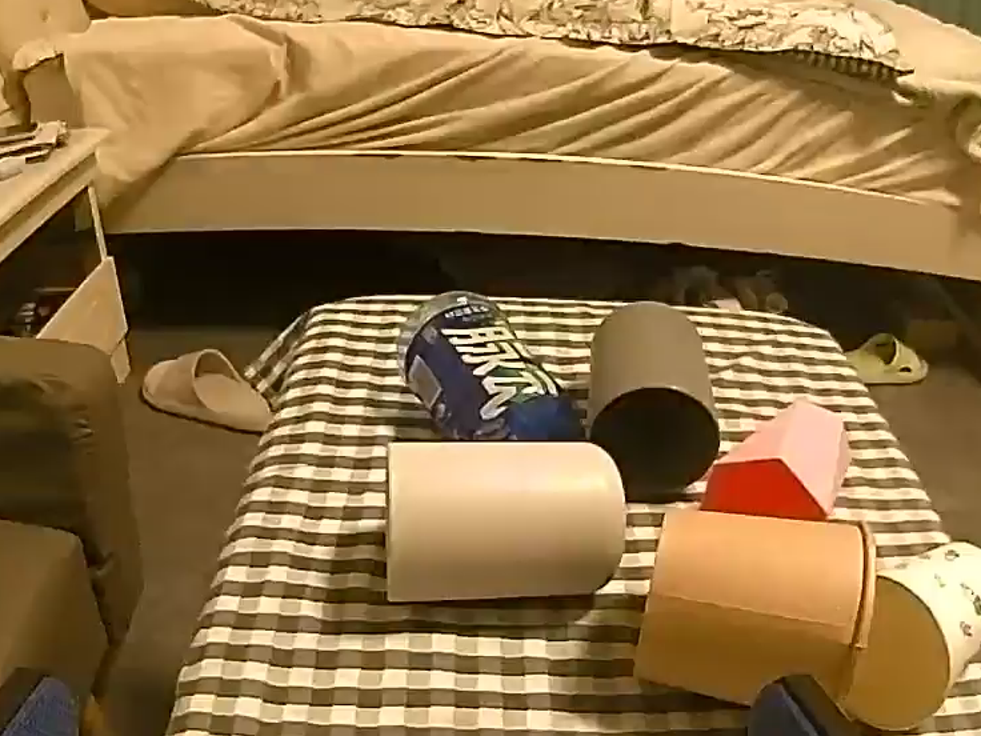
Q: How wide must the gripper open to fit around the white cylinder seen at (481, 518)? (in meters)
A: 0.068
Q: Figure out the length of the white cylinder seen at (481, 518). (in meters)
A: 0.101
